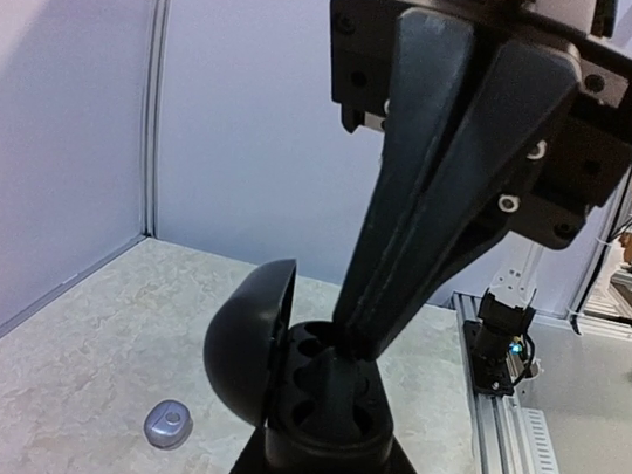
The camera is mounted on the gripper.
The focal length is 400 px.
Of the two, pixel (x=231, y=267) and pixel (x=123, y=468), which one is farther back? pixel (x=231, y=267)
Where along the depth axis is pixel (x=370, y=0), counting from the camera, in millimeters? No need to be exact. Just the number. 98
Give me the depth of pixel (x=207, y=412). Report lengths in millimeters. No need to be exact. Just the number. 454
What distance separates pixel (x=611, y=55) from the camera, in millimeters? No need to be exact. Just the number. 81
